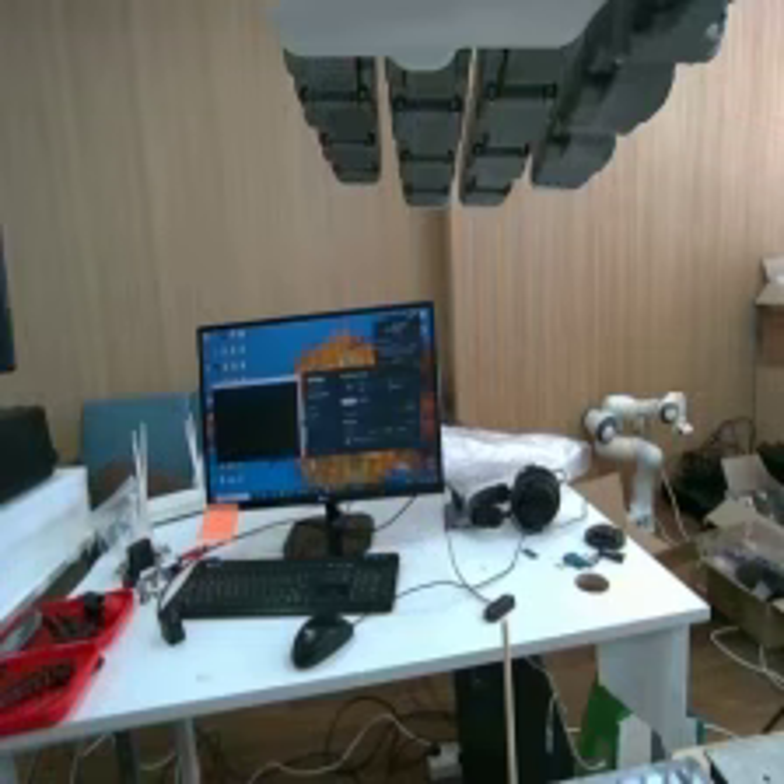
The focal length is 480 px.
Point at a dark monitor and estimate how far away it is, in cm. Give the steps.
Pixel: (327, 411)
Edge pixels: (204, 425), (438, 412)
Span in pixels = √((438 - 204)² + (425 - 412)²) = 234 px
True span ≈ 53.9 cm
Depth = focal length · true span / span in pixels = 480 · 53.9 / 234 = 110.6 cm
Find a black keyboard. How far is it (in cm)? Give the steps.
Pixel: (369, 582)
Edge pixels: (179, 592), (393, 583)
Span in pixels = √((393 - 179)² + (592 - 583)²) = 214 px
True span ≈ 43.0 cm
Depth = focal length · true span / span in pixels = 480 · 43.0 / 214 = 96.4 cm
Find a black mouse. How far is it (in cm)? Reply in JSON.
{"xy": [320, 638], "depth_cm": 76.6}
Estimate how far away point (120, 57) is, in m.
2.532
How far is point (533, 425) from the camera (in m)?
2.731
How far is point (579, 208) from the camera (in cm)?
263.1
